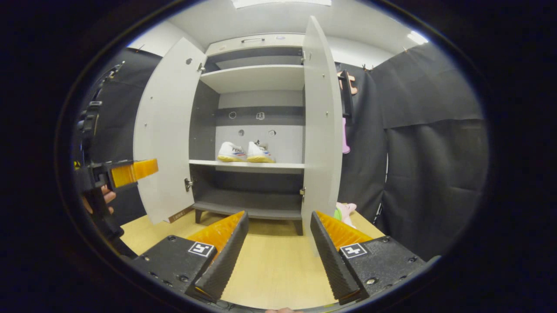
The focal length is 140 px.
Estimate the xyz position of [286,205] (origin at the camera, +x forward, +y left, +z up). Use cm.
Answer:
(53.3, -3.2, -20.8)

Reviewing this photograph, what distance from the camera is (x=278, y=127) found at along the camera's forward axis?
0.719 meters

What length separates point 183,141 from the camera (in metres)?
0.448

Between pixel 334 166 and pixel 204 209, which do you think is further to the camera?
pixel 204 209

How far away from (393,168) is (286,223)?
0.939m

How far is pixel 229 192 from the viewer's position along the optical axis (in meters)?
0.650

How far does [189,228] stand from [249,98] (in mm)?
811

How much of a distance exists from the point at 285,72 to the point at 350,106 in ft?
1.394

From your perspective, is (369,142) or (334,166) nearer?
(334,166)

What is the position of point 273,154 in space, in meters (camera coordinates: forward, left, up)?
(0.734, 0.027, 0.035)

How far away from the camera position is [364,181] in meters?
0.936

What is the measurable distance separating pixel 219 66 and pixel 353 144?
1078mm

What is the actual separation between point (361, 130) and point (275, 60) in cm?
81.2

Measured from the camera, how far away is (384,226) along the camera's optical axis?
82.8 cm

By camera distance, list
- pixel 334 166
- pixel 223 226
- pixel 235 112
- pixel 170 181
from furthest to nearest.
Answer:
1. pixel 235 112
2. pixel 170 181
3. pixel 334 166
4. pixel 223 226

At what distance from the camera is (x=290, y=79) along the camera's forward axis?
553mm

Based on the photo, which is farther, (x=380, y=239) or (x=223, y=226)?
(x=223, y=226)

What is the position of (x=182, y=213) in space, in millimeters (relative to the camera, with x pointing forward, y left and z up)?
(517, 475, -299)

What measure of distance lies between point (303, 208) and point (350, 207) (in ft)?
1.432

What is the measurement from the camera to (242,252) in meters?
0.354

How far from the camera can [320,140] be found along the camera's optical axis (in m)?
0.291

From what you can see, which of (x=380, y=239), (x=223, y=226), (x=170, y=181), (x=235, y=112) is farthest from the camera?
(x=235, y=112)

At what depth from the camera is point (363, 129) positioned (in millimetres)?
902
